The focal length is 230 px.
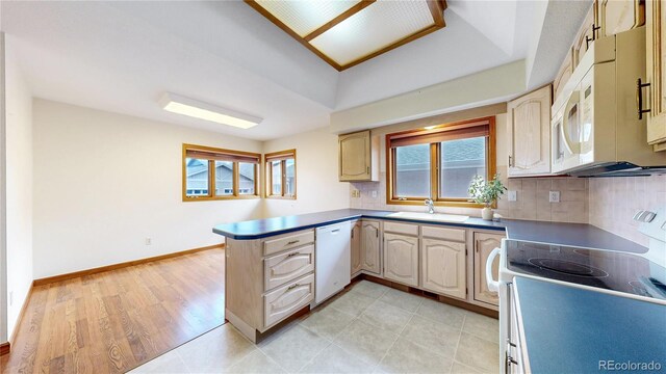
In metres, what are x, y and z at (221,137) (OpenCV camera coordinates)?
(-2.12, -0.94, 4.34)

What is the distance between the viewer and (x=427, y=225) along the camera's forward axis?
2.34m

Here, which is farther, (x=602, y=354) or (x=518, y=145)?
(x=518, y=145)

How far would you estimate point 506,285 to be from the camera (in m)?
0.99

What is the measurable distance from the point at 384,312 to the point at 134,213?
369cm

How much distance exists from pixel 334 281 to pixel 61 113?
3860 mm

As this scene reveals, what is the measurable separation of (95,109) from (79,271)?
6.94 feet

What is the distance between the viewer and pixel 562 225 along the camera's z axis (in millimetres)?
1912

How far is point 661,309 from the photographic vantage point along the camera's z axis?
0.65 metres

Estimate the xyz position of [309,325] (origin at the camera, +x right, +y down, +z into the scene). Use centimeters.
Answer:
(-20, 118, 195)

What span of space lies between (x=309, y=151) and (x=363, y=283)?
244 cm

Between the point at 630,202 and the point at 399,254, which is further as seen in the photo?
the point at 399,254

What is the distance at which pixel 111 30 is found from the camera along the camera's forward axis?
157 centimetres

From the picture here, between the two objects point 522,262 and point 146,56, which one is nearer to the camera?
point 522,262

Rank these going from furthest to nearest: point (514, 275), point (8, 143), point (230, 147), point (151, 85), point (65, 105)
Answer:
point (230, 147), point (65, 105), point (151, 85), point (8, 143), point (514, 275)

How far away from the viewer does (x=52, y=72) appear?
2088 mm

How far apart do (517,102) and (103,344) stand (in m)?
3.89

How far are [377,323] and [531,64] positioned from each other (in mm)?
2338

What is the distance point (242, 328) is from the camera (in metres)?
1.85

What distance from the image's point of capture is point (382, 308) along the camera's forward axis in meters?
2.22

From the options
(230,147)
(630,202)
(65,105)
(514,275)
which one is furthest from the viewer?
(230,147)

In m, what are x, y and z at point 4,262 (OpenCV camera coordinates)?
(-2.33, 0.54, 1.62)

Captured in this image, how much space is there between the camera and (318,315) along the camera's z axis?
210 centimetres
